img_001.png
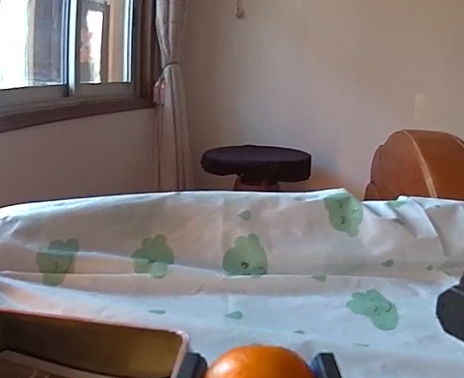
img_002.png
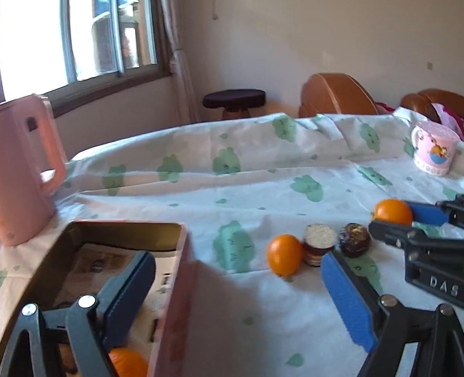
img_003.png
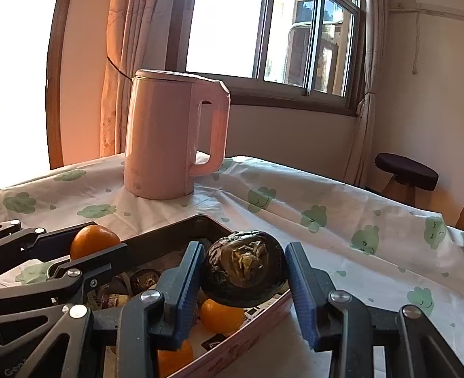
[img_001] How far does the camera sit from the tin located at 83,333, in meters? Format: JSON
{"value_m": 0.23}
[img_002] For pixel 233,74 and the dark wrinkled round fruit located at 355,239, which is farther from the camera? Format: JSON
{"value": "pixel 233,74"}
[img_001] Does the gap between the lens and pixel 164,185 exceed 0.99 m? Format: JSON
{"value": true}
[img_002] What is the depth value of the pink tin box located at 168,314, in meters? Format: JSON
{"value_m": 0.13}
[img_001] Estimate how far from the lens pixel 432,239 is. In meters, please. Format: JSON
{"value_m": 0.41}
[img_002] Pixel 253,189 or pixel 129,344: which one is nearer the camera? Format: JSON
{"value": "pixel 129,344"}
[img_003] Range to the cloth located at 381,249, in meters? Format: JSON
{"value_m": 0.32}
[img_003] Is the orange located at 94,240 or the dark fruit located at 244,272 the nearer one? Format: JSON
{"value": "dark fruit"}
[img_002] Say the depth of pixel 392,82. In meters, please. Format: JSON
{"value_m": 1.88}
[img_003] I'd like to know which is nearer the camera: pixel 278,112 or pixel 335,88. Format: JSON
{"value": "pixel 278,112"}
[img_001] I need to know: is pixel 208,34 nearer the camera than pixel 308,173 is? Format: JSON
{"value": false}
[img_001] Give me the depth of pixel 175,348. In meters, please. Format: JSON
{"value_m": 0.22}
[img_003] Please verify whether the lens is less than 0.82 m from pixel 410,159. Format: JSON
{"value": false}
